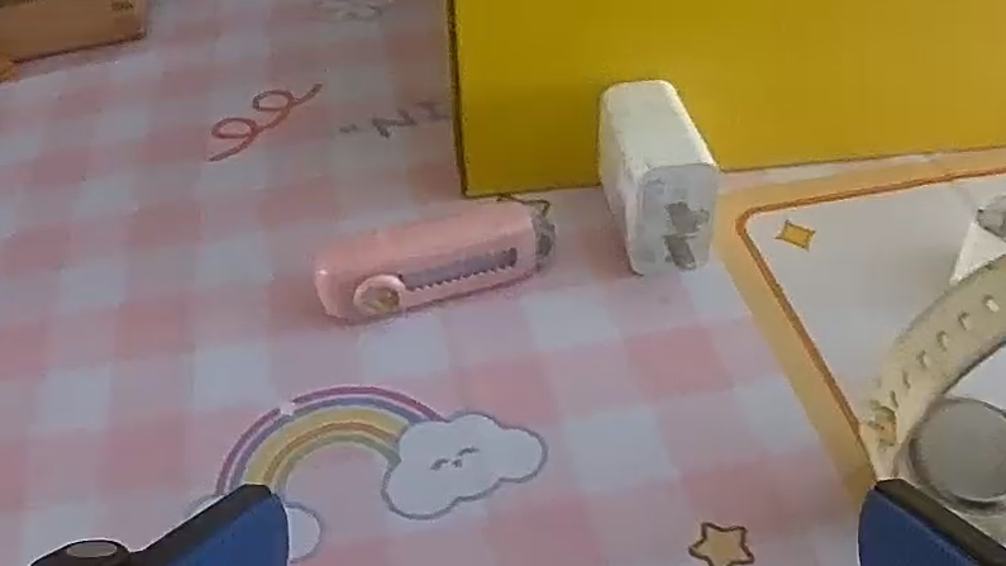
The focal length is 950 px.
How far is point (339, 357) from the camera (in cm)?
28.2
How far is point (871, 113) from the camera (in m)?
0.35
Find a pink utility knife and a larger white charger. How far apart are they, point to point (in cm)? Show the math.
Pink utility knife: at (435, 264), depth ~ 28.8 cm
Larger white charger: at (654, 177), depth ~ 28.6 cm
Gap in the image plane ~ 7.2 cm
Depth gap = 28.8 - 28.6 = 0.2 cm
Distance = sqrt(gap in the image plane**2 + depth gap**2) = sqrt(7.2**2 + 0.2**2) = 7.2 cm
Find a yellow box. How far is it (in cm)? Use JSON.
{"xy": [764, 23], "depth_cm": 31.2}
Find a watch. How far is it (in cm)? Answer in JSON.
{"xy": [972, 453], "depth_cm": 23.7}
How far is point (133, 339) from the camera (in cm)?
28.3
